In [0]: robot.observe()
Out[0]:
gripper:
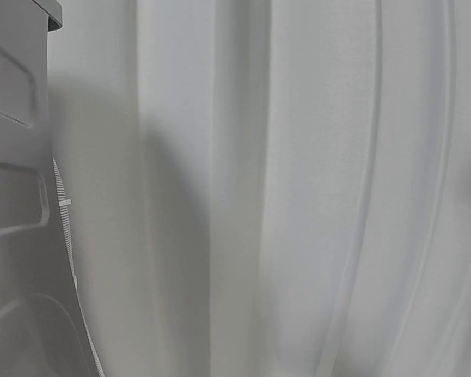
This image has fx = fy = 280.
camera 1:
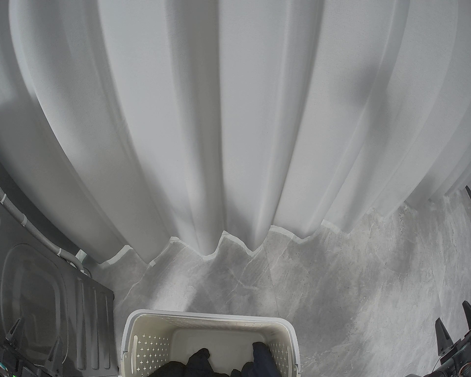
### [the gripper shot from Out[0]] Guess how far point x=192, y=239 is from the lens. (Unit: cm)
41.7

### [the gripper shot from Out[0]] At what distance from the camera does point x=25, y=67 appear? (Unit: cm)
19.6

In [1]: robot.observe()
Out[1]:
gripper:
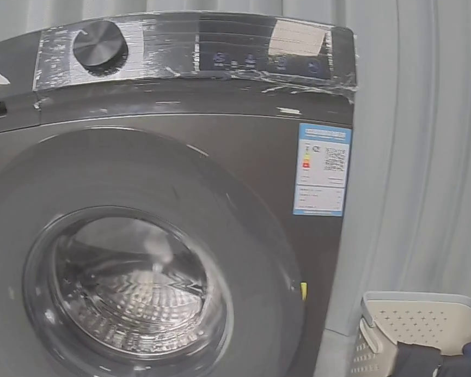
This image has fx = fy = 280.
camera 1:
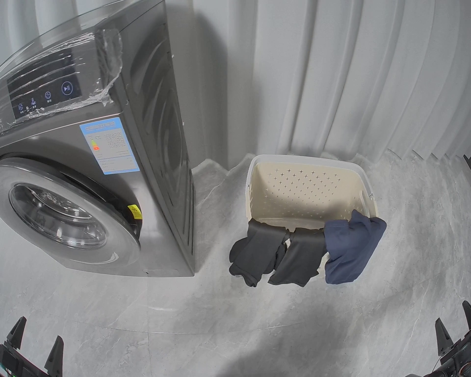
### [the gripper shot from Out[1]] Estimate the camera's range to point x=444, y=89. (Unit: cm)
95.7

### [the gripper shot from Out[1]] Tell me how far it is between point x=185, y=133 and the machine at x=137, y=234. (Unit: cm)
14.3

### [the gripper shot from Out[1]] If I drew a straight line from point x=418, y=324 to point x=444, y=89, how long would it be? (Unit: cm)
86.4

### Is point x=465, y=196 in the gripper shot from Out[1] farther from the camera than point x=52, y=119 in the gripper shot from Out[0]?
yes

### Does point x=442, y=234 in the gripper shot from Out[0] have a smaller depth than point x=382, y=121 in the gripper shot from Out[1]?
yes

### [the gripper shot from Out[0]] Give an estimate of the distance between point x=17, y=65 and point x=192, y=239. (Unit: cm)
31.0

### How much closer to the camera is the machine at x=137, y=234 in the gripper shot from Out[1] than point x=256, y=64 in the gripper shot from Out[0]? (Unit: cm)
9.3

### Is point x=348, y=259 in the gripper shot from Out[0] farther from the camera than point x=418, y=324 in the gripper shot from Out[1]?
no

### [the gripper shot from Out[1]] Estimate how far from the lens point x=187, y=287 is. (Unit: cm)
38.1

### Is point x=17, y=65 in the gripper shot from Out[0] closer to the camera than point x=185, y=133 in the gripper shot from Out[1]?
yes

